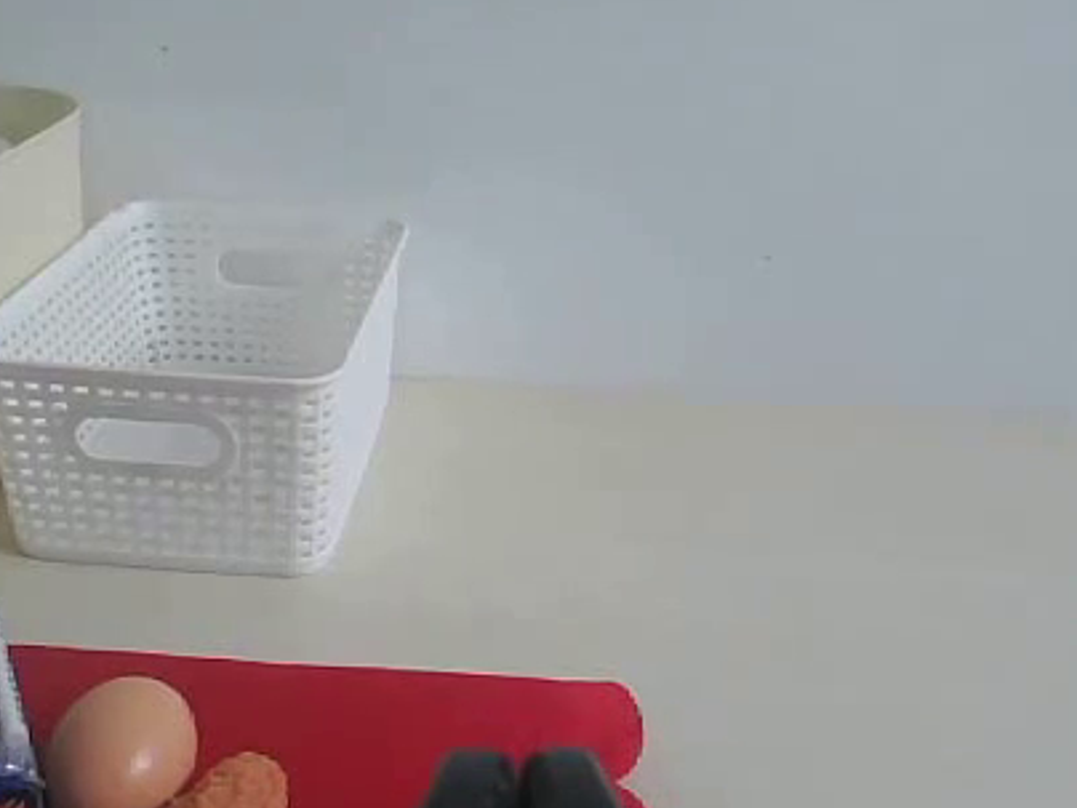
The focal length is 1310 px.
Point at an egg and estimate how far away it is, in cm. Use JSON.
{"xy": [121, 753], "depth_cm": 37.4}
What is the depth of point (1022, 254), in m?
0.65
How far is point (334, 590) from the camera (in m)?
0.52
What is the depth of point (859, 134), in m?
0.63
